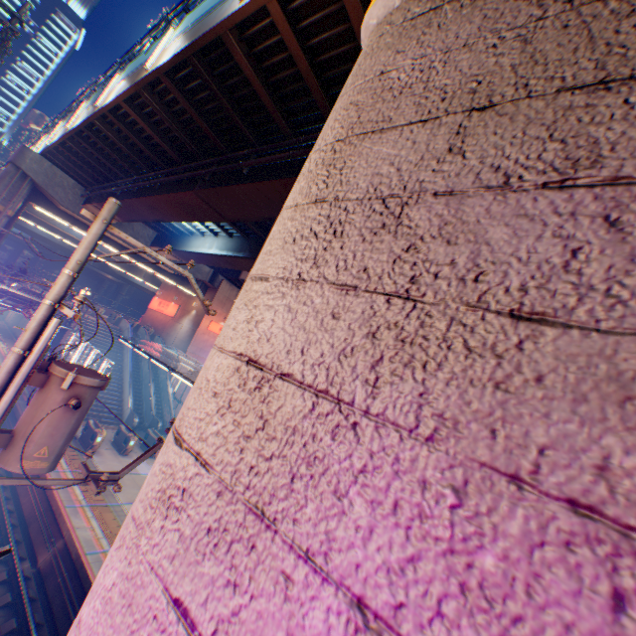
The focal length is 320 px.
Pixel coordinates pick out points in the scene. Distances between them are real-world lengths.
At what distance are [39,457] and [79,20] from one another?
116778mm

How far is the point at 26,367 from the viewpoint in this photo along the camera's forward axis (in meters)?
4.77

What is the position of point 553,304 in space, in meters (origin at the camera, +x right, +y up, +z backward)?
(0.59, 0.03, -0.79)

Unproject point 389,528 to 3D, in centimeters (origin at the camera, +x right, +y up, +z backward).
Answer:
(18, -52, -79)

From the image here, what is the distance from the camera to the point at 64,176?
2262cm

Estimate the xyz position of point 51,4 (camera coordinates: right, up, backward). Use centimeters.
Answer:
(-6136, 7210, -7312)

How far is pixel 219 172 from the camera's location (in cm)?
1201

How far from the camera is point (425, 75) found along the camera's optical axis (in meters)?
1.44

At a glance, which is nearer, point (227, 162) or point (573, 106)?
point (573, 106)

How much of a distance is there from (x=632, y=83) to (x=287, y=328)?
1.29 metres

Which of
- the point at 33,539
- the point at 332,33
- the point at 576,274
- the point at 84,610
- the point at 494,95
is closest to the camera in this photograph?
the point at 576,274

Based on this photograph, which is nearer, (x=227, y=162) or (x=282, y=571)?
(x=282, y=571)

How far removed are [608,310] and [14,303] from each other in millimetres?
36905

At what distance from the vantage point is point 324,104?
8289 mm

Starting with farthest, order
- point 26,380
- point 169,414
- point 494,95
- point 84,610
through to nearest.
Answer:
1. point 169,414
2. point 26,380
3. point 84,610
4. point 494,95

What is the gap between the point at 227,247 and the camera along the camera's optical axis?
67.8 feet

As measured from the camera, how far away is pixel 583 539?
0.61 m

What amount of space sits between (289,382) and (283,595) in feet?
1.94

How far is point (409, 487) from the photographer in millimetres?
800

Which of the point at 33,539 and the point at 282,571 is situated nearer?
the point at 282,571

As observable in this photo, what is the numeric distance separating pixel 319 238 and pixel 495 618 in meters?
1.25

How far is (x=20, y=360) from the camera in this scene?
4.77m

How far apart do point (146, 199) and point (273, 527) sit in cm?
1930
